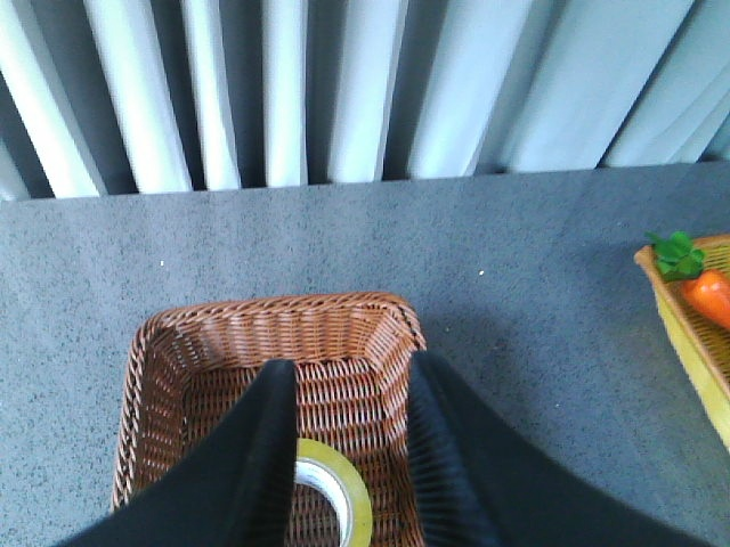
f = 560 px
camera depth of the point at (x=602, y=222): 69 cm.
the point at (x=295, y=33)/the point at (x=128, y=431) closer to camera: The point at (x=128, y=431).
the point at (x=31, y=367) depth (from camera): 50 cm.
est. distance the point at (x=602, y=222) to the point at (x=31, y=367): 63 cm.
